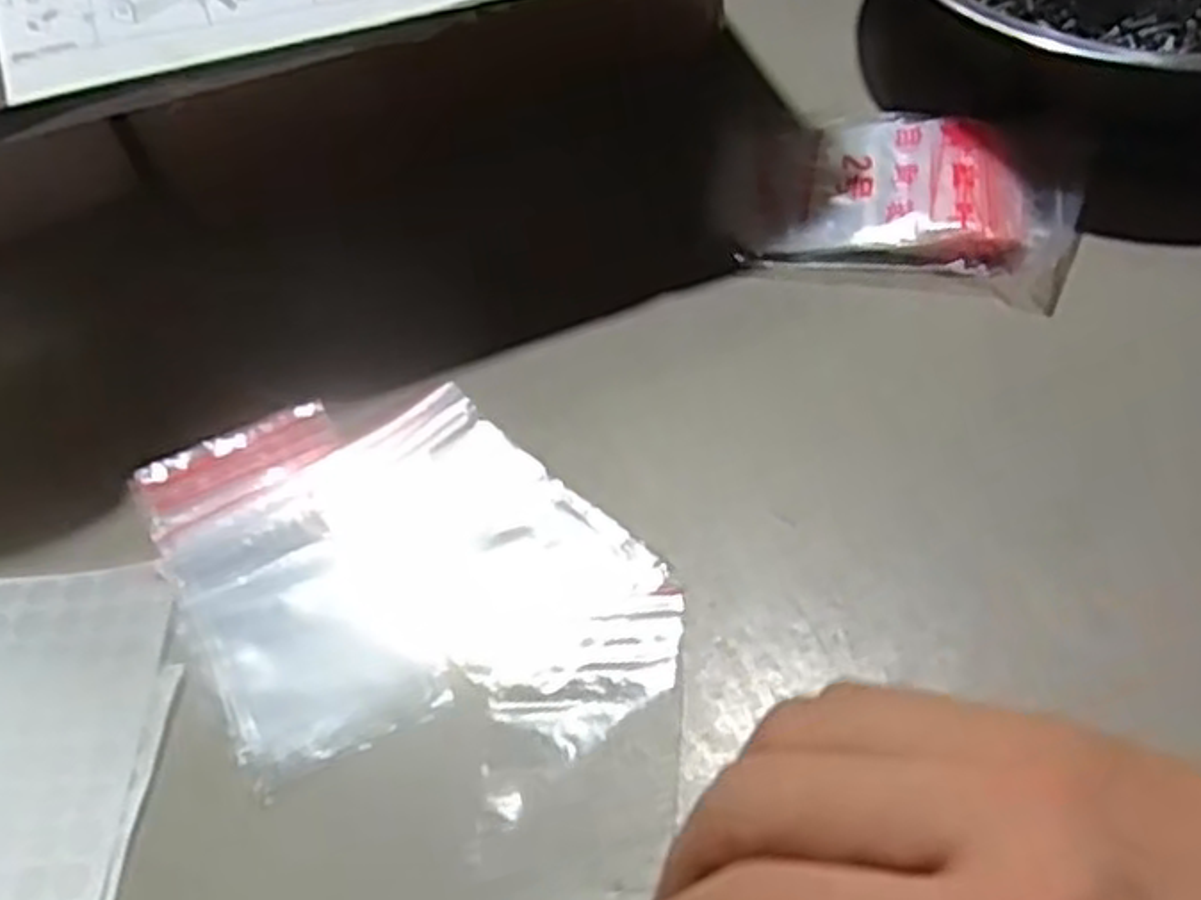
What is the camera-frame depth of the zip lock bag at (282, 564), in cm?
36.6
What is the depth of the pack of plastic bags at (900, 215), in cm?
45.6
